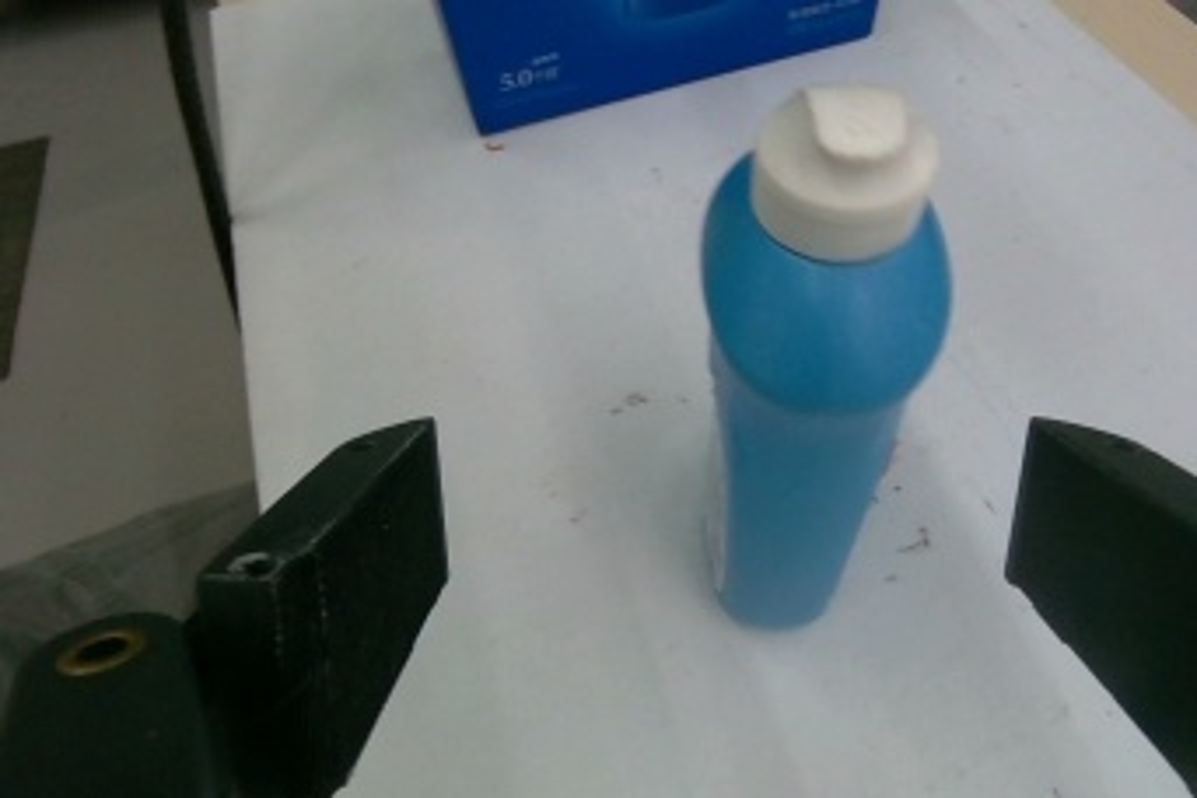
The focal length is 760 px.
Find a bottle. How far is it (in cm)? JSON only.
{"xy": [824, 250], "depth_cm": 13.9}
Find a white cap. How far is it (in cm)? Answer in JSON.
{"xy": [845, 148], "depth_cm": 12.8}
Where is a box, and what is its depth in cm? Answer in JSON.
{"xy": [558, 57], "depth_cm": 40.0}
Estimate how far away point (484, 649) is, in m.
0.279
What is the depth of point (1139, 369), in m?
0.327
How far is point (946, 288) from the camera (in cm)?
15.3
